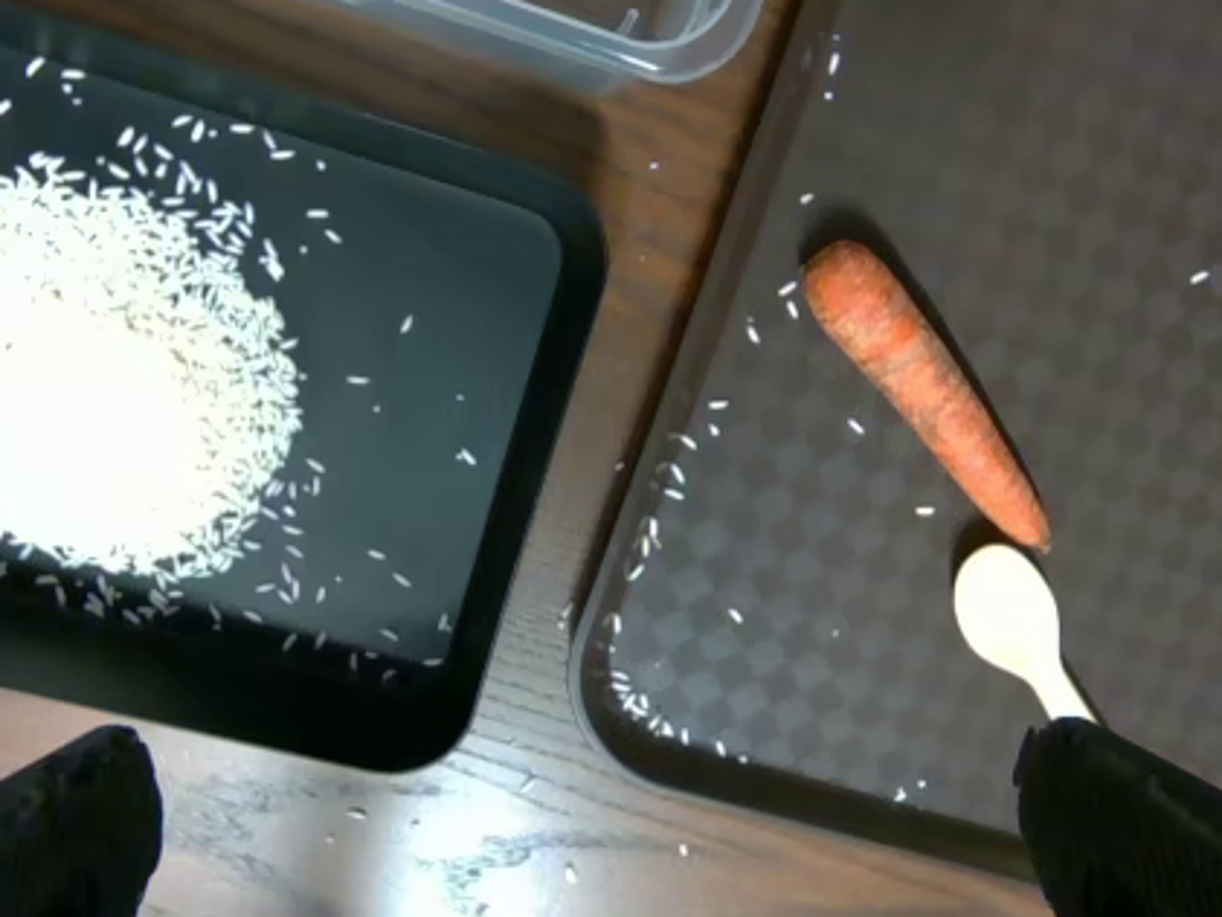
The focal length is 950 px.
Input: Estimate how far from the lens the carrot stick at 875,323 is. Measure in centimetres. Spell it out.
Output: twenty-nine centimetres
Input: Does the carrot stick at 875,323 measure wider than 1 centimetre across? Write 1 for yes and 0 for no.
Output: 1
